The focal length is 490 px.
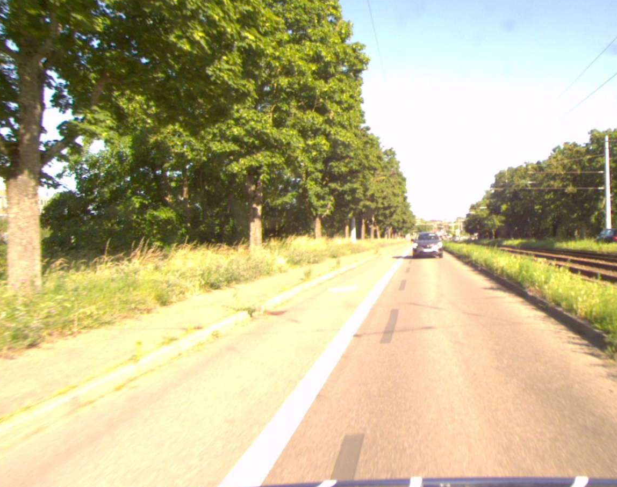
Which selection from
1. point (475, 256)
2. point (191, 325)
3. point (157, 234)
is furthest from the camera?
point (157, 234)

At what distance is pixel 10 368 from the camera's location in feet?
22.6

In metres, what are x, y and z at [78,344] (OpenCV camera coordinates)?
(-3.18, 1.47, 8.12)

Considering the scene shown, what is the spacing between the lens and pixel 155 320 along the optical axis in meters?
9.82

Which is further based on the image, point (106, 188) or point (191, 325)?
point (106, 188)

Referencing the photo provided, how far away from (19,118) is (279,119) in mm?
9899

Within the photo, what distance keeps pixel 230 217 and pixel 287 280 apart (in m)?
12.6

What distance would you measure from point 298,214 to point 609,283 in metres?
34.2

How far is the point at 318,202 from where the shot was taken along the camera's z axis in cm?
3114

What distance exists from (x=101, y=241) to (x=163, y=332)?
14431 millimetres

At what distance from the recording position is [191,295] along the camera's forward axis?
12469 millimetres

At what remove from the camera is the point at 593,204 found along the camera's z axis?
1910 inches

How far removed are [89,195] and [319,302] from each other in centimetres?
1603

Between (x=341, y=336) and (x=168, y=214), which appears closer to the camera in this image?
(x=341, y=336)

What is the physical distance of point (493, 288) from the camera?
12695mm

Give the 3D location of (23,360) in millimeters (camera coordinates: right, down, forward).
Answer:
(-3444, 1470, 7230)

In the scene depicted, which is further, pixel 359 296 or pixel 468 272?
pixel 468 272

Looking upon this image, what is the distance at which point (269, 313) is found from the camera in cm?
1103

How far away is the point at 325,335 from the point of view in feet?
27.1

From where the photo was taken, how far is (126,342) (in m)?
8.21

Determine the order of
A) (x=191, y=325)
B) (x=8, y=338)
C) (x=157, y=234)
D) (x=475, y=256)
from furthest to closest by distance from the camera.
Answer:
(x=157, y=234), (x=475, y=256), (x=191, y=325), (x=8, y=338)

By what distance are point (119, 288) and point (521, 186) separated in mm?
72010

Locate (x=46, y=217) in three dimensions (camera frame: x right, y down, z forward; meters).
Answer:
(-35.19, -3.82, 79.15)
